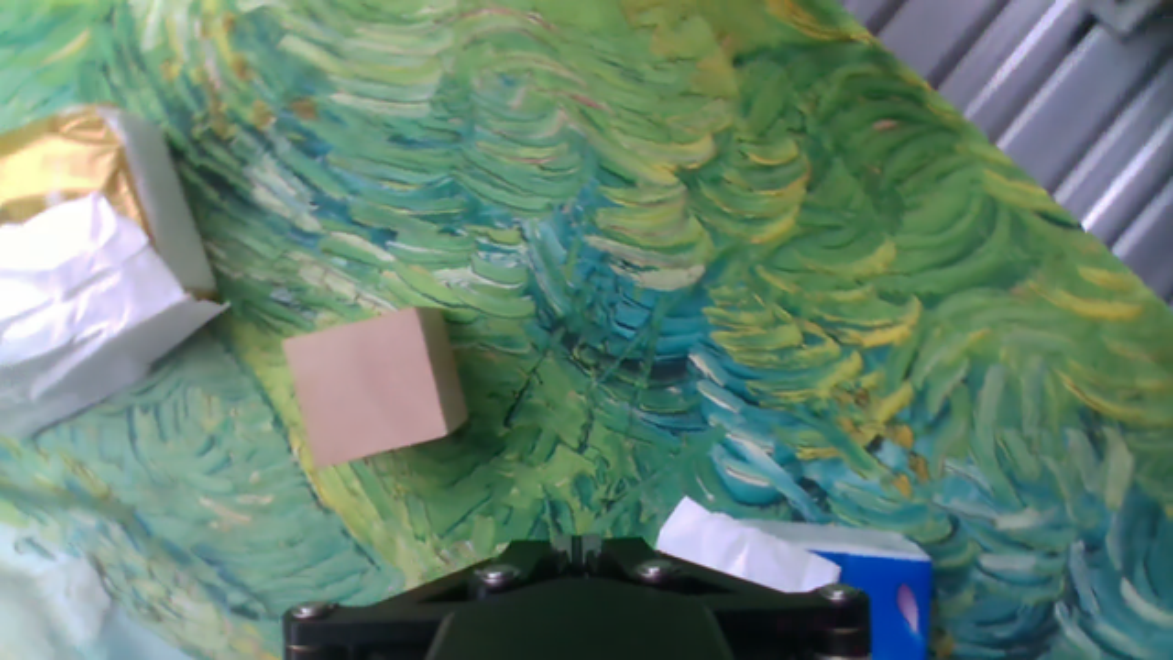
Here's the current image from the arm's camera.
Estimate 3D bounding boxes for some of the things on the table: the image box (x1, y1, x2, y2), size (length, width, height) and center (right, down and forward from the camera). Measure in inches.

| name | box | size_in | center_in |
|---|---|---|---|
| brown cardboard box | [284, 308, 467, 466] | [2.5, 2.2, 2.4] | [-3.7, 1.0, 15.4] |

